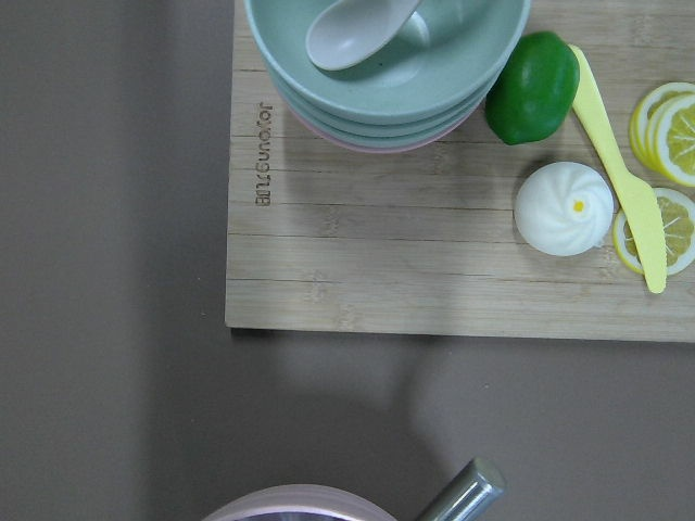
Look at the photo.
Is pixel x=631, y=99 less than 0.22m from the camera?
Options: Yes | No
-> No
How far off is pixel x=592, y=230 from whoever took this picture?
Options: 0.162m | 0.576m | 0.305m
-> 0.305m
What's the depth to pixel x=313, y=126?
Options: 0.274m | 0.163m
-> 0.274m
How far from the camera would you say pixel x=53, y=28 is?
Options: 0.712m | 0.255m | 0.359m | 0.506m
-> 0.359m
Tell me how far into the scene pixel x=392, y=183 sits, measured from the camera.
Options: 0.668m | 0.171m | 0.338m
-> 0.338m
what depth is pixel x=623, y=201 at
Options: 2.930m | 1.416m | 0.330m | 0.684m
-> 0.330m
